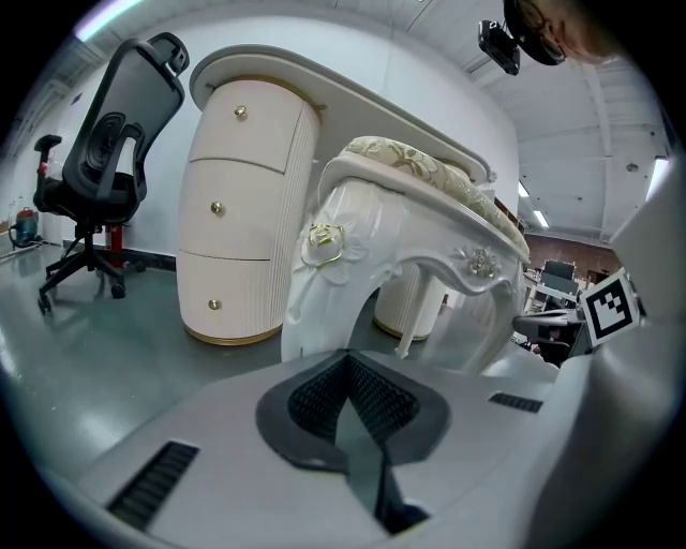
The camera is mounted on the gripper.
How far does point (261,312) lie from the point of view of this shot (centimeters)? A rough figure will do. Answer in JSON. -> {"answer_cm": 40}
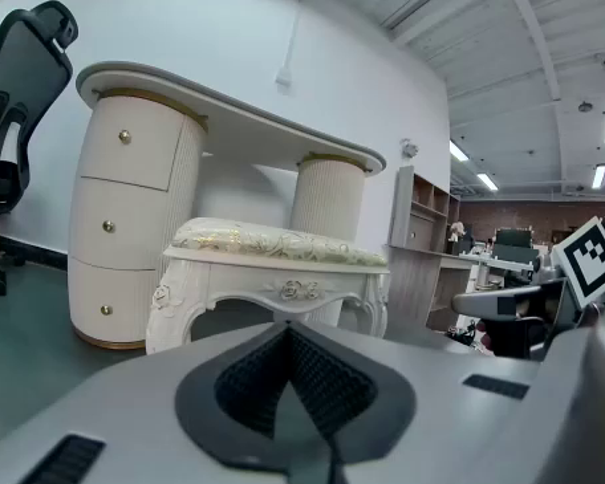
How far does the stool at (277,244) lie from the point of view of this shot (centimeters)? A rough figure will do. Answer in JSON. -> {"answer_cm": 23}
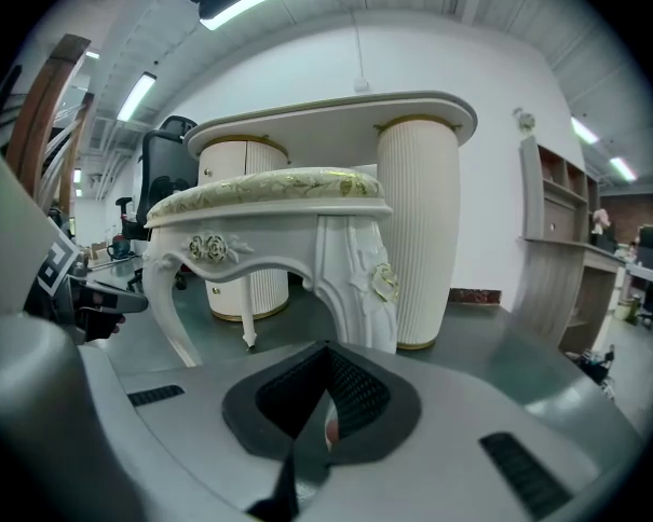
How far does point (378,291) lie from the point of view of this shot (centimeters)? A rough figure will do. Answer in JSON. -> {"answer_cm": 13}
